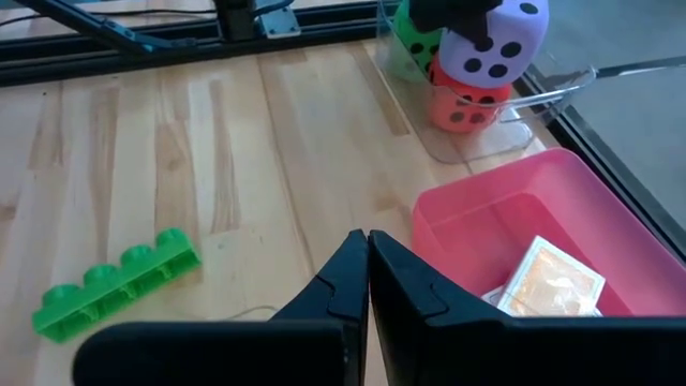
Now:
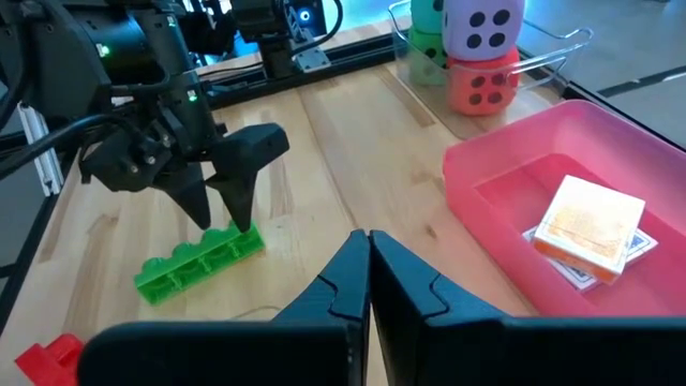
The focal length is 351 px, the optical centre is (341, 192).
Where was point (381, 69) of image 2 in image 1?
[357, 46]
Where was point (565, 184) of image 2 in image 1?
[534, 247]
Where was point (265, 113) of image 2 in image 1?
[215, 83]
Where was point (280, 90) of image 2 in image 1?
[236, 55]
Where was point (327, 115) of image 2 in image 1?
[290, 100]
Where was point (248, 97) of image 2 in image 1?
[196, 57]
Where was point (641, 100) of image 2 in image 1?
[595, 92]
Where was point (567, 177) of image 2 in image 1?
[537, 238]
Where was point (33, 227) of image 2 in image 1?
out of view
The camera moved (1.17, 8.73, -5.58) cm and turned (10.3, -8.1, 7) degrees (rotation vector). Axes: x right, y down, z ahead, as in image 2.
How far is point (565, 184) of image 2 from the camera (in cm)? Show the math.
Same point in image 1: (534, 247)
Lens distortion: small
With the camera's turn undone = (534, 247) rotated by (-10.3, 8.1, -7) degrees = (625, 292)
Shift in y = 292 - 184 = 108 px
Pixels from centre = 292 - 192 = 100 px
Depth = (focal length * move down - pixels from centre * move ahead) / shift = (351 * 8.73 - 100 * (-5.58)) / 108 = (3064.23 - (-558)) / 108 = 3622.23 / 108 = 33.5 cm
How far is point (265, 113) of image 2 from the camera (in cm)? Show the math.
Same point in image 1: (215, 83)
Lens distortion: small
With the camera's turn undone = (215, 83) rotated by (-10.3, 8.1, -7) degrees = (264, 164)
Shift in y = 164 - 113 = 51 px
Pixels from centre = 164 - 192 = -28 px
Depth = (focal length * move down - pixels from centre * move ahead) / shift = (351 * 8.73 - (-28) * (-5.58)) / 51 = (3064.23 - 156.24) / 51 = 2907.99 / 51 = 57.0 cm
